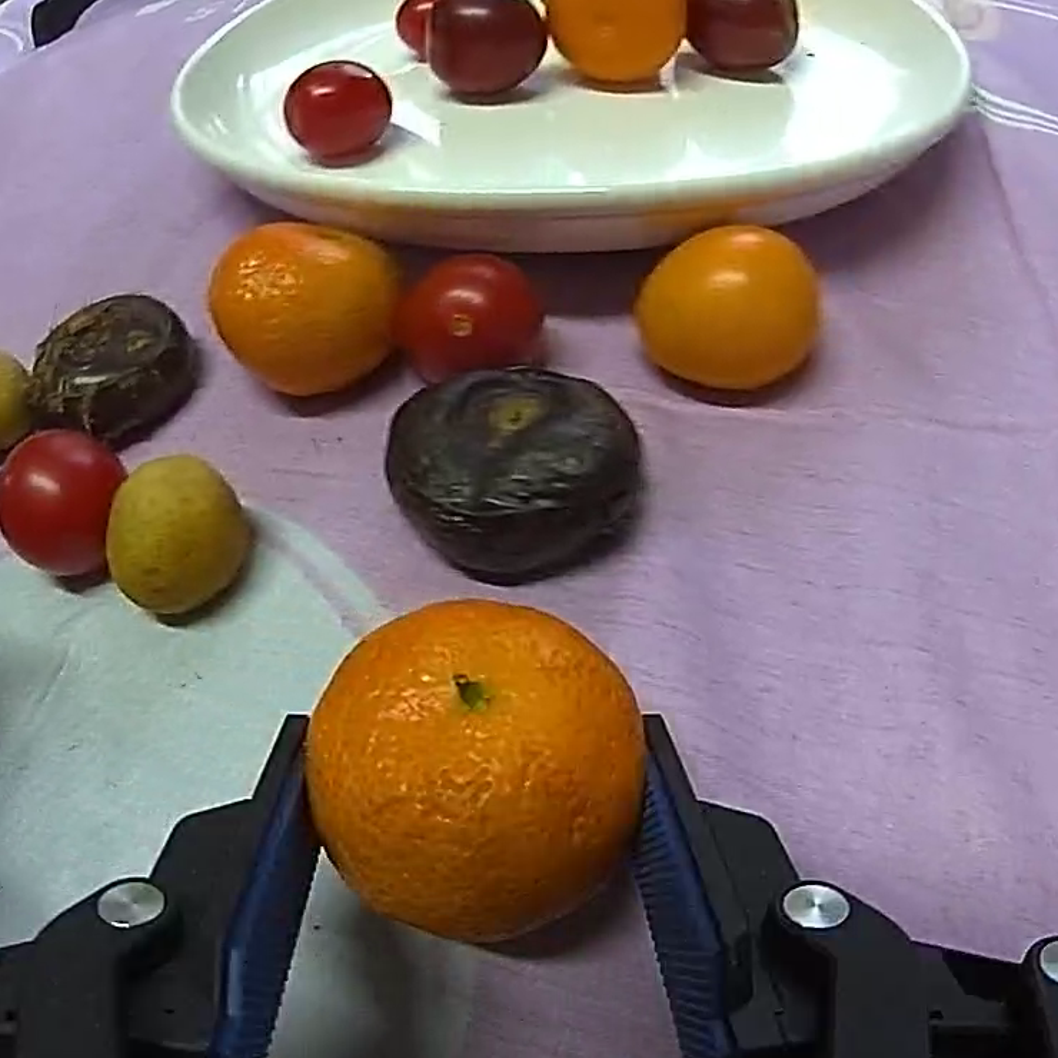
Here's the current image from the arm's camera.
If I poke the white plate located at <785, 172> on its right side, will it slide toward the centre of the photo?
[1] no
[2] yes
[2] yes
Seen from the camera, is the motion right or left when the hand shifts sideways from where the small orange located at <475, 745> is to where the tomato located at <55, 488> is?
[1] right
[2] left
[2] left
Would a person facing the camera see the tomato located at <55, 488> to the left of the small orange located at <475, 745>?
[1] yes
[2] no
[2] no
A rope from the camera is just long enough to reach the tomato located at <55, 488>. Would it reach the dark fruit located at <483, 49> too?
[1] no
[2] yes
[1] no
